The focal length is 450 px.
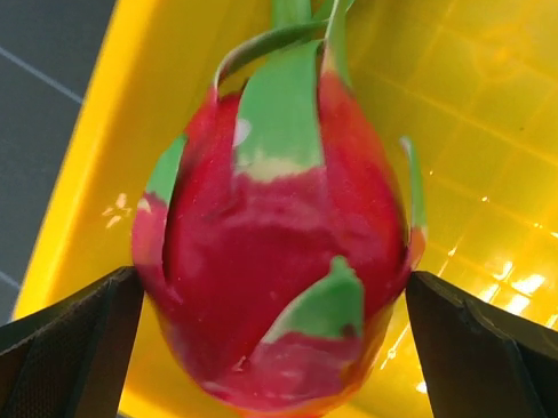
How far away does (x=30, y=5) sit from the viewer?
21.6cm

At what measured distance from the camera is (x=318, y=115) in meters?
0.120

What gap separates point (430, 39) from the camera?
0.182m

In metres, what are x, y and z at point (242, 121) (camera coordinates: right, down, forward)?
(-0.010, -0.023, 0.121)

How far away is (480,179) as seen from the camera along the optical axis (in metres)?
0.189

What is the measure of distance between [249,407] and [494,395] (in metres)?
0.067

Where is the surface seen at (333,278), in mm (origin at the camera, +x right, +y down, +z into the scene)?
(14, 18, 114)

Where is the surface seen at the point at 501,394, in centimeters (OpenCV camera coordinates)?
(4.3, 3.6, 8.5)

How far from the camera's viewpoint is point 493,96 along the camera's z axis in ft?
0.597

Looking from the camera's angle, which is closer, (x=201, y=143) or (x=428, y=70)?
(x=201, y=143)

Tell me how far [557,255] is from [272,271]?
5.59 inches

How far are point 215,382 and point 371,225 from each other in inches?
2.44

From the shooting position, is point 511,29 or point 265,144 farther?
point 511,29

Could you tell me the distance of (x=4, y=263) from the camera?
0.794ft

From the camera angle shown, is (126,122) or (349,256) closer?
(349,256)

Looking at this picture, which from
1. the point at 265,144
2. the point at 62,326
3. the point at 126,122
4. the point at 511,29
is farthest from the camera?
the point at 511,29

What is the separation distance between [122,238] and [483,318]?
13.8cm

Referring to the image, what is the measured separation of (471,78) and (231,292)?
0.440 ft

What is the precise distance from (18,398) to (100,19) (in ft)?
0.605

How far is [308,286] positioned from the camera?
114 millimetres

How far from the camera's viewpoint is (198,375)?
0.419 feet

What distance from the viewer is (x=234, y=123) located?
12.2cm

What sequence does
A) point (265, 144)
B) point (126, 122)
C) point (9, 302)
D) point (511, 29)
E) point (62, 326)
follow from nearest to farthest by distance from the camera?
1. point (62, 326)
2. point (265, 144)
3. point (126, 122)
4. point (511, 29)
5. point (9, 302)
